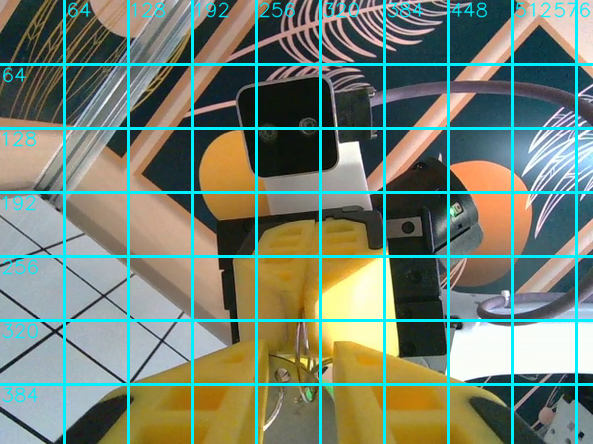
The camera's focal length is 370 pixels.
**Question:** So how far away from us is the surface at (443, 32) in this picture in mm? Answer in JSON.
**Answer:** {"estimate_mm": 586}

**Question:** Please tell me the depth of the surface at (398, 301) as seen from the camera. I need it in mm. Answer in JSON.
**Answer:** {"estimate_mm": 166}

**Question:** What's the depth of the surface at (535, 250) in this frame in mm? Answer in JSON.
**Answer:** {"estimate_mm": 656}

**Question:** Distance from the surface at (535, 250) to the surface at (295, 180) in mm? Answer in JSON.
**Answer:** {"estimate_mm": 642}

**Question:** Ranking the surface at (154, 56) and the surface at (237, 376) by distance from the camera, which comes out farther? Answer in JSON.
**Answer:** {"estimate": "surface at (154, 56)"}

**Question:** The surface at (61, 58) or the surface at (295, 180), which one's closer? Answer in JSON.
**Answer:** {"estimate": "surface at (295, 180)"}

